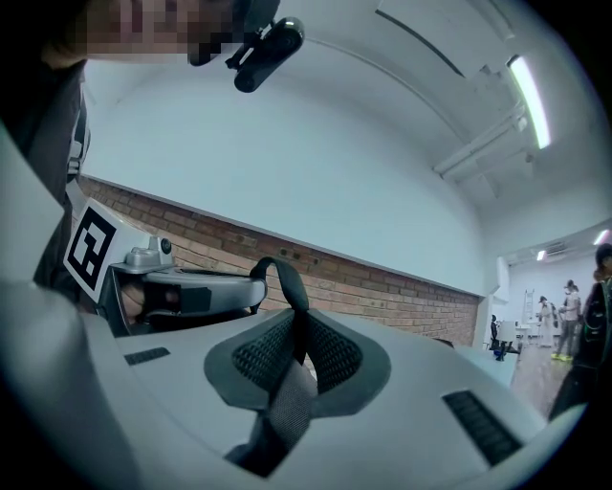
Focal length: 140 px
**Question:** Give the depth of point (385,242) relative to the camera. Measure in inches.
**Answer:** 31.6

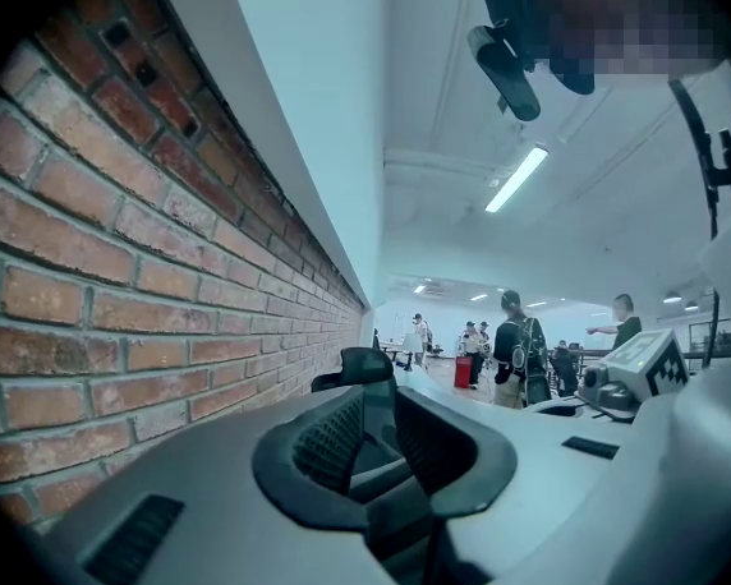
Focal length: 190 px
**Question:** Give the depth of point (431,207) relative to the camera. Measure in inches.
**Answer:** 108.1

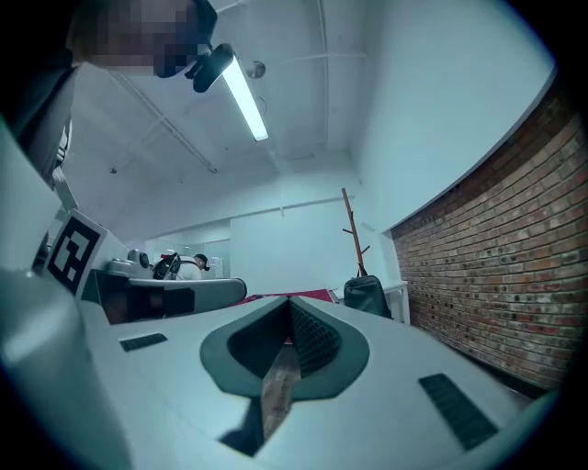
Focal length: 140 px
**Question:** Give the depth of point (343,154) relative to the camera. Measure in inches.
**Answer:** 93.8

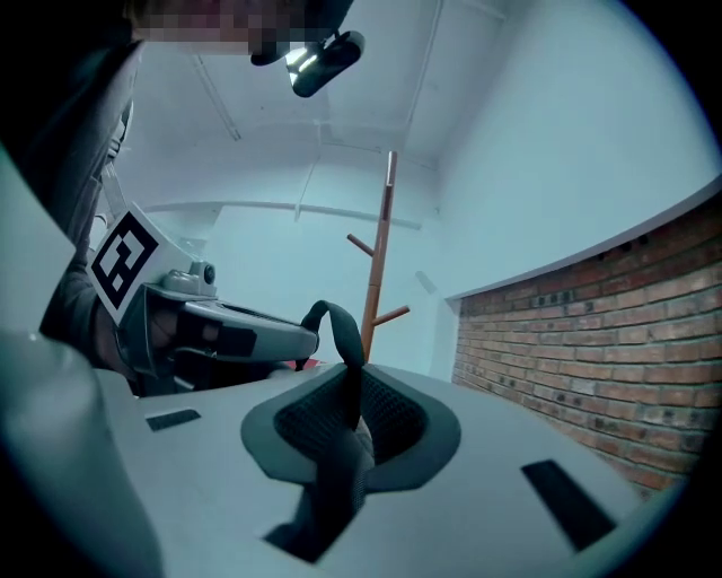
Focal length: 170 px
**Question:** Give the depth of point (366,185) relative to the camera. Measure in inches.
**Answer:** 64.8

